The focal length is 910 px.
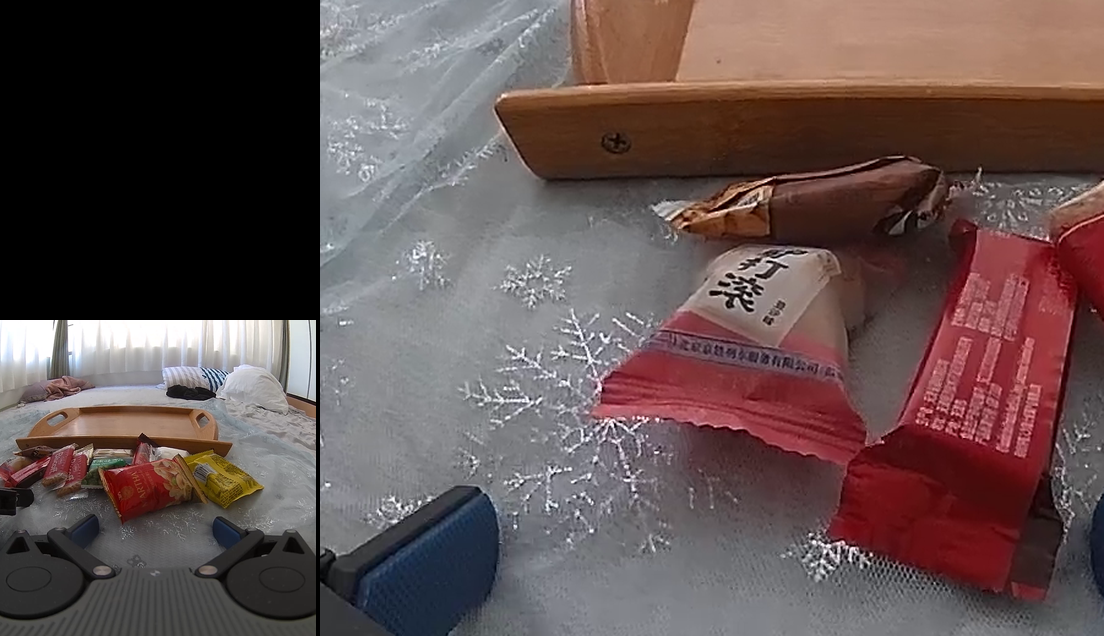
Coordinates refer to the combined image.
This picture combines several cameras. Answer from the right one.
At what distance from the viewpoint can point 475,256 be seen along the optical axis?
217mm

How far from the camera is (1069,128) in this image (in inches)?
8.83

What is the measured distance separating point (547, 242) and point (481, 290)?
0.024 metres

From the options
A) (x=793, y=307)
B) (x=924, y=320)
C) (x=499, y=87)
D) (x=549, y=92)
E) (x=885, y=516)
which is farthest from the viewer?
(x=499, y=87)

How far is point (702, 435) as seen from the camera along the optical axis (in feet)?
0.543

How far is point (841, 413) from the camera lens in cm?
15.3

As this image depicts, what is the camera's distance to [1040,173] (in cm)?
23.3

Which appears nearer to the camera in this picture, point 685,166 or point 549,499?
point 549,499

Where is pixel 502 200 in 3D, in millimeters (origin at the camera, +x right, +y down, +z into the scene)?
(-56, -30, 237)

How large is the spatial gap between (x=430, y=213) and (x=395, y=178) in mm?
23

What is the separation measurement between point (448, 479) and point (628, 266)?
0.071 meters

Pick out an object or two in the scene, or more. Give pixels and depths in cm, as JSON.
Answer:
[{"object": "flat red packet", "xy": [961, 406], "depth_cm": 14.9}, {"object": "wooden tray", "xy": [1003, 119], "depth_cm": 22.5}]

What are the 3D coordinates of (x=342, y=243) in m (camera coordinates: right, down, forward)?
(-0.096, -0.018, 0.223)

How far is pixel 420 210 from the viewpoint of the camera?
9.21 inches

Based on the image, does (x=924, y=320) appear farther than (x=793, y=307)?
Yes

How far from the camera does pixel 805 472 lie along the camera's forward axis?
157 millimetres

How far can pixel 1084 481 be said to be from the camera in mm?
148
